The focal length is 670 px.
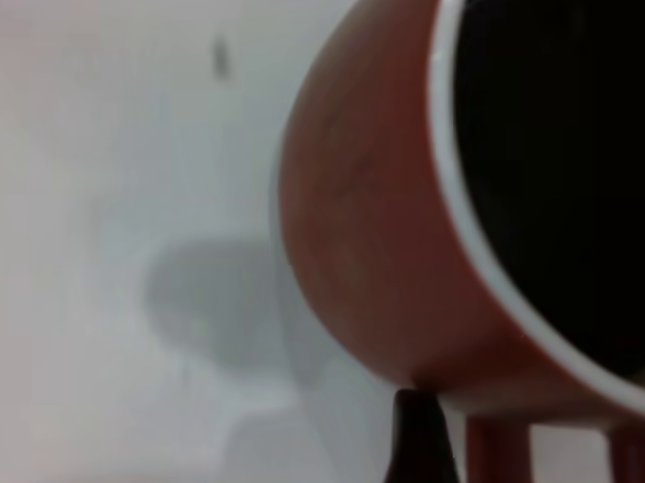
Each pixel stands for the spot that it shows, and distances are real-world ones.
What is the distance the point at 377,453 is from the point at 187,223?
7.8cm

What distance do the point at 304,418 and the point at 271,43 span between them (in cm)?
9.8

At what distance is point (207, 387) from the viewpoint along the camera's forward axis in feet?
0.54

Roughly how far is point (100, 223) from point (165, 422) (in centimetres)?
5.1

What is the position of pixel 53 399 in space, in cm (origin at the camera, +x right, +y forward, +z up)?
(-6.3, 15.6, -3.7)

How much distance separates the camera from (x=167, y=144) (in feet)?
0.54

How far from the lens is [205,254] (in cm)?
16.7

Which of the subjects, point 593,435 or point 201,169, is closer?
point 201,169

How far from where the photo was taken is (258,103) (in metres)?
0.17

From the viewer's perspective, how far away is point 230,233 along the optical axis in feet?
0.55

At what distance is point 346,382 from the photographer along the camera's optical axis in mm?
175

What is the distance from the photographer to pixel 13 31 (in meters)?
0.16

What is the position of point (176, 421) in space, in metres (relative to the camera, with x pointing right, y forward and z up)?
(-0.036, 0.163, -0.044)

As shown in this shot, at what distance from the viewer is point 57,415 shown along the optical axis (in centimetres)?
15.7

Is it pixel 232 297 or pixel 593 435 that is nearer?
pixel 232 297

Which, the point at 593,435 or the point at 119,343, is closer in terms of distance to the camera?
the point at 119,343

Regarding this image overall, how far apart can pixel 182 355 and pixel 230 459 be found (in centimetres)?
2.9
